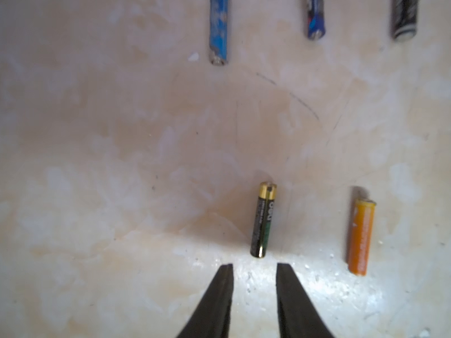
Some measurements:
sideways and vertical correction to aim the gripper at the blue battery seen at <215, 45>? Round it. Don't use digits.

two centimetres left / ten centimetres up

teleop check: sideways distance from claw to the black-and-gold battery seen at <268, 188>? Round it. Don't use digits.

one centimetre right

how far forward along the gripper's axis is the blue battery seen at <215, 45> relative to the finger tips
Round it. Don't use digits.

seven centimetres

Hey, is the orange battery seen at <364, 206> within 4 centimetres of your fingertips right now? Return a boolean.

false

